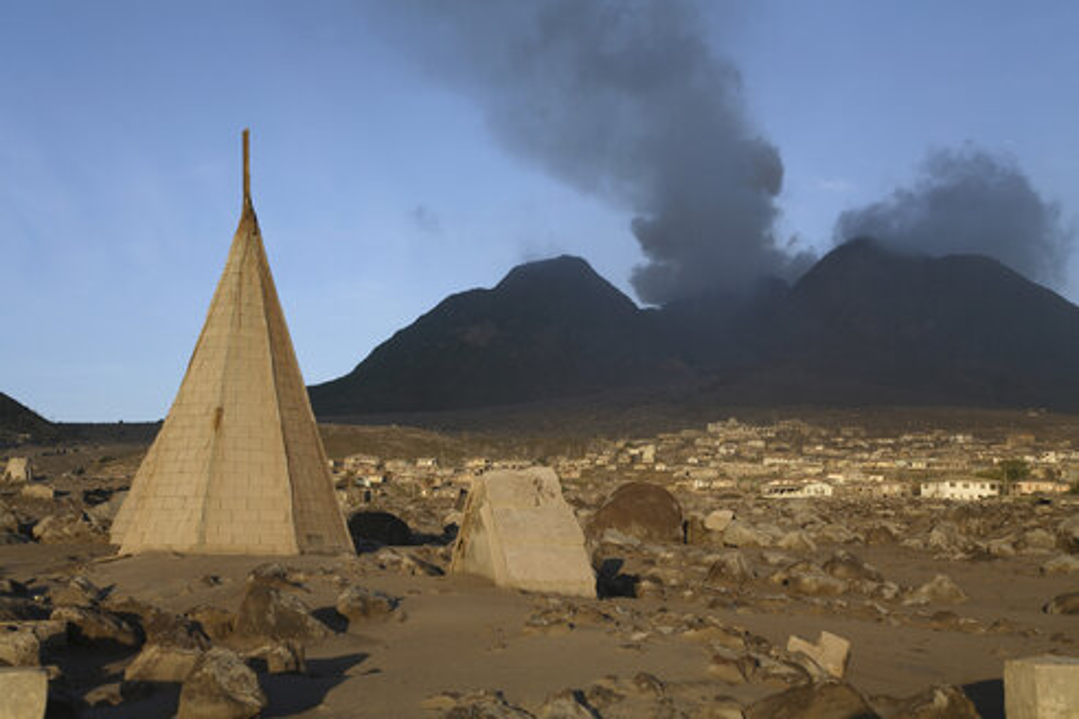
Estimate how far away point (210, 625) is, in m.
8.46
